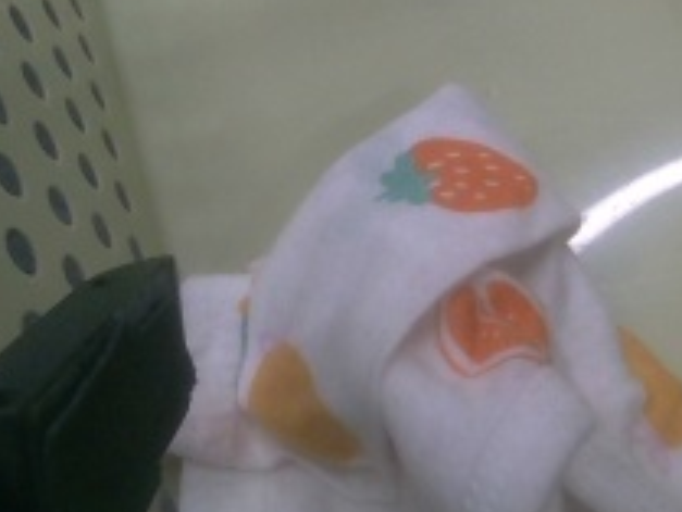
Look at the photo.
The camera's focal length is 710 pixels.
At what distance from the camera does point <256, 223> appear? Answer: 19.1 cm.
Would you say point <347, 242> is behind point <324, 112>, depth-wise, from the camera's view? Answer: No.
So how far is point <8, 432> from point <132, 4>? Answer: 18.2 cm.
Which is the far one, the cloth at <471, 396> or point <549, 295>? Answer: Point <549, 295>.
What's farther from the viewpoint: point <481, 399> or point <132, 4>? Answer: Point <132, 4>.
